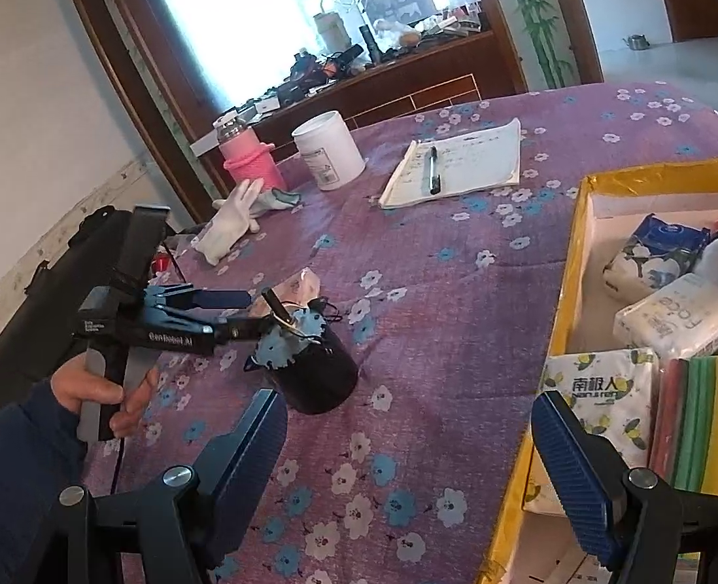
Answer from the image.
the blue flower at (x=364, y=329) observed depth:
0.325 meters
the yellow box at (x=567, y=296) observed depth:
0.206 meters
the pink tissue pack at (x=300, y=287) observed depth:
0.365 meters
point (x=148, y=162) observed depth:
1.759 meters
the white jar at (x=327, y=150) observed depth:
0.583 meters
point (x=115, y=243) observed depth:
1.409 meters
